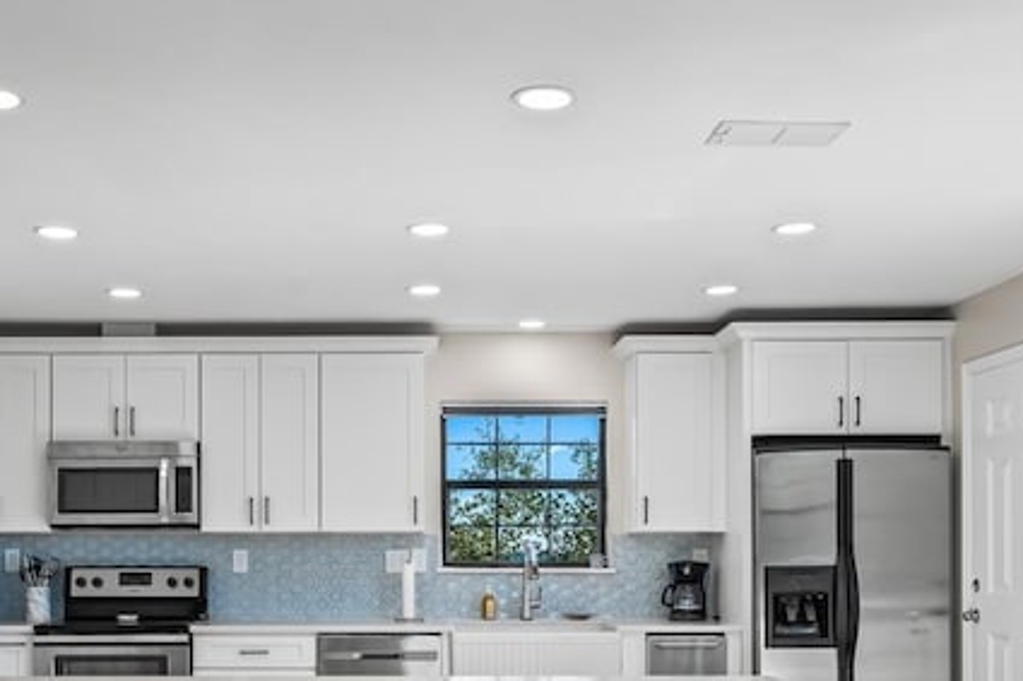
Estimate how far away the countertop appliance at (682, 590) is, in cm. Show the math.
Endpoints: (685, 559), (685, 621)
Actual span: about 30.6 cm
Apparent span = 621 - 559 = 62 px
Focal length: about 1380 px
Distance = focal length * actual span / apparent span = 1380 * 30.6 / 62 = 681.1 cm
